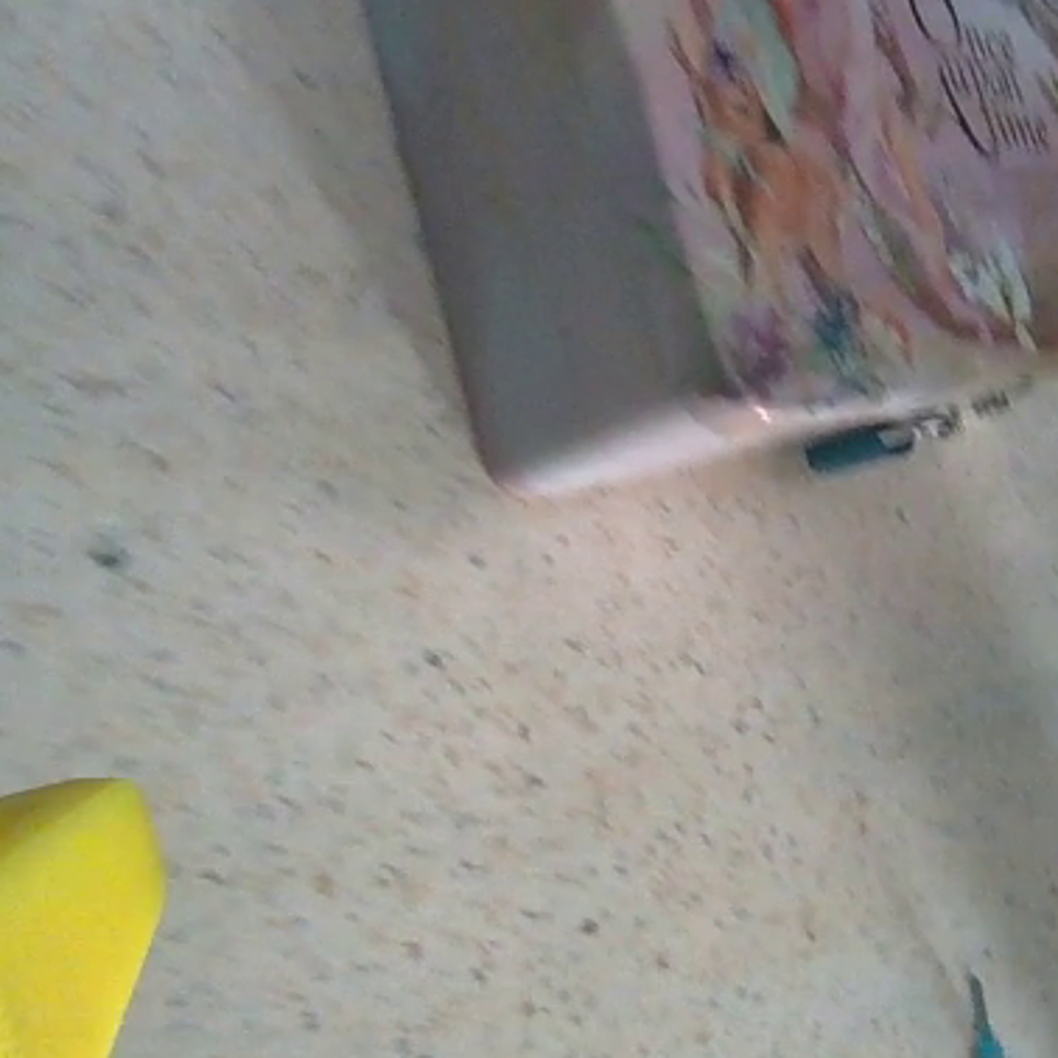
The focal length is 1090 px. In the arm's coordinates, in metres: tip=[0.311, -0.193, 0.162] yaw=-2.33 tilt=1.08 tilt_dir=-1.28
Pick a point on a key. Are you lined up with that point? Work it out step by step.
Key: at (992, 1045)
Spot straight below the gripper: (126, 861)
Gap right in the image ~ 0.267 m
Gap up in the image ~ -0.047 m
Image right, in the arm's axes = (cos(yaw), sin(yaw)) = (cos(-2.33), sin(-2.33)) = (-0.688, -0.725)
Image up, in the arm's axes = (-sin(yaw), cos(yaw)) = (0.725, -0.688)
Move = gap right * image right + gap up * image up = 0.267 * (-0.688, -0.725) + (-0.047) * (0.725, -0.688) = (-0.218, -0.161) m
Target = tip + move = (0.311, -0.193) + (-0.218, -0.161) = (0.093, -0.354) m
Distance to move = sqrt((-0.218)**2 + (-0.161)**2) = 0.271 m
Lined up (within 0.02 m)? 0.271 >= 0.02, so no
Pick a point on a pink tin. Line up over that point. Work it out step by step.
Pink tin: at (810, 107)
Spot straight below the gripper: (126, 861)
Gap right in the image ~ 0.091 m
Gap up in the image ~ 0.165 m
Image right, in the arm's axes = (cos(yaw), sin(yaw)) = (cos(-2.33), sin(-2.33)) = (-0.688, -0.725)
Image up, in the arm's axes = (-sin(yaw), cos(yaw)) = (0.725, -0.688)
Move = gap right * image right + gap up * image up = 0.091 * (-0.688, -0.725) + 0.165 * (0.725, -0.688) = (0.057, -0.179) m
Target = tip + move = (0.311, -0.193) + (0.057, -0.179) = (0.368, -0.372) m
Distance to move = sqrt(0.057**2 + (-0.179)**2) = 0.188 m
Lined up before moving (within 0.02 m)? 0.188 >= 0.02, so no
